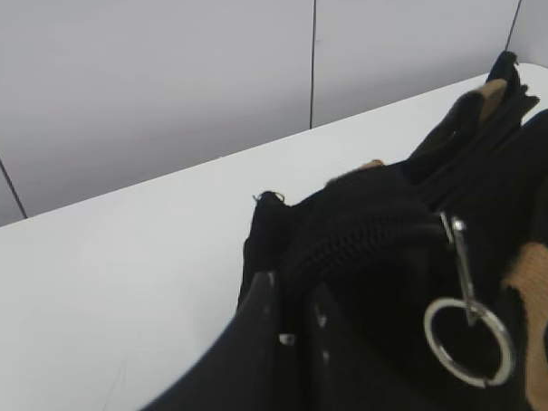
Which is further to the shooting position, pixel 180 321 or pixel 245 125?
pixel 245 125

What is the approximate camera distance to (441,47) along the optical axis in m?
0.797

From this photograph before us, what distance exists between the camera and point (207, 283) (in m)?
0.402

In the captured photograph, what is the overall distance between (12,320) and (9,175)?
24.6 cm

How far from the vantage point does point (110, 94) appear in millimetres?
563

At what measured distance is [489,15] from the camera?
2.644 feet

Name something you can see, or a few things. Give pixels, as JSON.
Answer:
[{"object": "silver ring-pull zipper", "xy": [467, 331]}]

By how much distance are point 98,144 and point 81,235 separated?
0.176m

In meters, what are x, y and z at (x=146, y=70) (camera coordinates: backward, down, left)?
(-0.567, -0.173, 0.163)

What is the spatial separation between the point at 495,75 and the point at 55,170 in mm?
518

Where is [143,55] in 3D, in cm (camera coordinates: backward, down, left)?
(-55.5, -18.8, 16.3)

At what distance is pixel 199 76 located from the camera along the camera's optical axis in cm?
60.7

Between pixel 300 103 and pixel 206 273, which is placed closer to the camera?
pixel 206 273

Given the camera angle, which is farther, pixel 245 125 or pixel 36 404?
pixel 245 125

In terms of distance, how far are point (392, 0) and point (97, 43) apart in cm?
44.8

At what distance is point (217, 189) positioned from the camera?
1.682ft

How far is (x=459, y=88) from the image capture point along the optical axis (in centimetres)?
71.1

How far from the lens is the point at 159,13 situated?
1.763ft
